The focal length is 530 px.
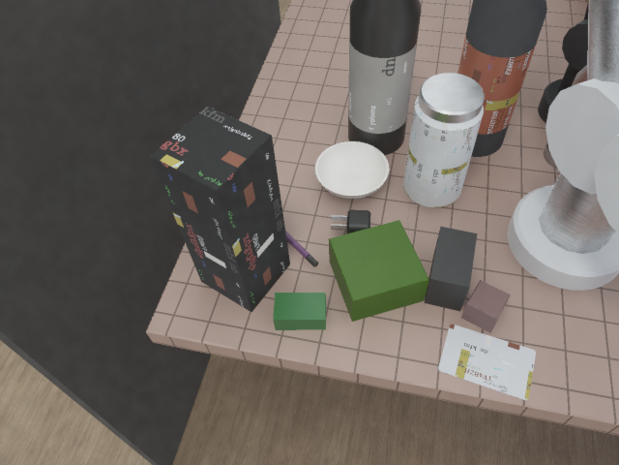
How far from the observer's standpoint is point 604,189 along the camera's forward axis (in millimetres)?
415

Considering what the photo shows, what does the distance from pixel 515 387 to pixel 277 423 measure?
3.059 feet

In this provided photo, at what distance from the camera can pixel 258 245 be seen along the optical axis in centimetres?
51.0

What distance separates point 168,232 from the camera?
3.498 ft

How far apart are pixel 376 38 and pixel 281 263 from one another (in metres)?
0.258

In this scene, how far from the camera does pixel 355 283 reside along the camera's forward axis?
0.530m

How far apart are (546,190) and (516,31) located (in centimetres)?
17.9

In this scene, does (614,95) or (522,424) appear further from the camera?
(522,424)

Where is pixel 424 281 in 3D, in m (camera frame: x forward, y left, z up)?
(0.529, -0.115, -0.049)

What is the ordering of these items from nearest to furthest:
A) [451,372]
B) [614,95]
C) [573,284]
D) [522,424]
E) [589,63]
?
[614,95] → [589,63] → [451,372] → [573,284] → [522,424]

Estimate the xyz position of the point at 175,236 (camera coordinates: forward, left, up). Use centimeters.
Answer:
(110.2, 27.9, -0.9)

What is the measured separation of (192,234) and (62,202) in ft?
1.042

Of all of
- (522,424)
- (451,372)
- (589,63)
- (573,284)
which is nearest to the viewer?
(589,63)

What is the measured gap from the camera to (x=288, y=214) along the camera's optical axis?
2.113 feet

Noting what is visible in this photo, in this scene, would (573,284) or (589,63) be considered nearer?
(589,63)

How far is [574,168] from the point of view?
0.467m

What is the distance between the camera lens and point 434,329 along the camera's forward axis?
54.5 centimetres

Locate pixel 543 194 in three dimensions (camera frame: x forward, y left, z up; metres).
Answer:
(0.599, -0.264, 0.043)

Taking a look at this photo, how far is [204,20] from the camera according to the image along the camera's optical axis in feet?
3.551

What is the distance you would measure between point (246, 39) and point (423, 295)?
1005 millimetres

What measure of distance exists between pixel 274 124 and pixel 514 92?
0.314m

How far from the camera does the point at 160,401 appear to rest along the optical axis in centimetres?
115.2
